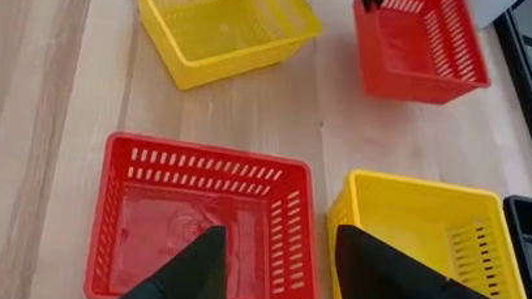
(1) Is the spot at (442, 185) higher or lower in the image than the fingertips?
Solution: higher
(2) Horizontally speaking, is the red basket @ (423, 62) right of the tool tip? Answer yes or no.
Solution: yes
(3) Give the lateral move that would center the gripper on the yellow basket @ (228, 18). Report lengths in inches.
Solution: 1.0 in to the left
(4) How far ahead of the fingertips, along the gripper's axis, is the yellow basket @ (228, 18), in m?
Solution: approx. 0.372 m
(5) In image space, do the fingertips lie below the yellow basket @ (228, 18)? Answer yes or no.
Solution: yes
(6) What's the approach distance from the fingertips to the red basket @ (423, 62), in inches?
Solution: approx. 15.0 in
